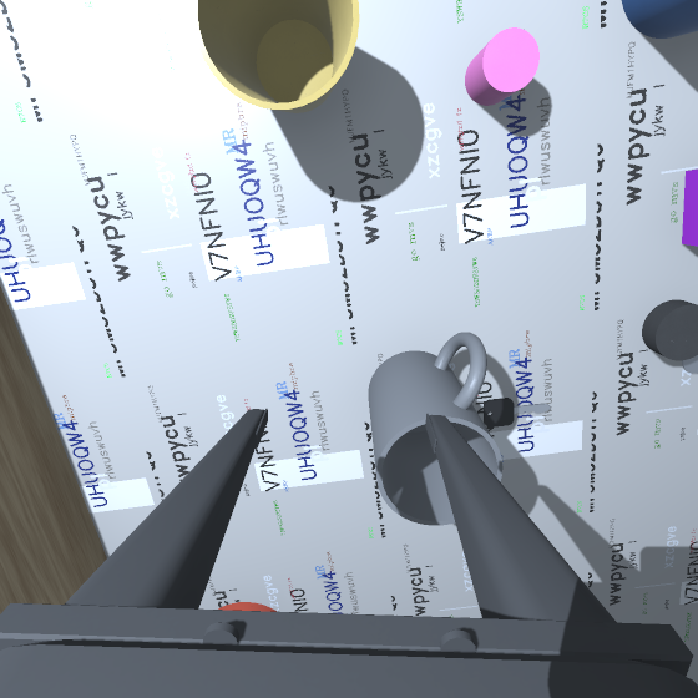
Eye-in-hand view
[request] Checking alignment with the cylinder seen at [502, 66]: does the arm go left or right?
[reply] The side of the gripper that the cylinder seen at [502, 66] is on is the right.
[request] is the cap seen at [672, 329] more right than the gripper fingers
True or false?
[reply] True
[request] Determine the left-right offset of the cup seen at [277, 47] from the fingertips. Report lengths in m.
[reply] The arm's lateral step to align the jaws with the cup seen at [277, 47] is 0.047m to the left.
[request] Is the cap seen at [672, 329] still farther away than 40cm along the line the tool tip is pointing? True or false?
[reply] False
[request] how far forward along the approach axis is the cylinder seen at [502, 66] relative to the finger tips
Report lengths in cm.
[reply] For the fingertips to be even with the cylinder seen at [502, 66], the arm must advance 15.9cm.
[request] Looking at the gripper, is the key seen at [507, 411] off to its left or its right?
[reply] The lateral correction needed for the key seen at [507, 411] is to the right.
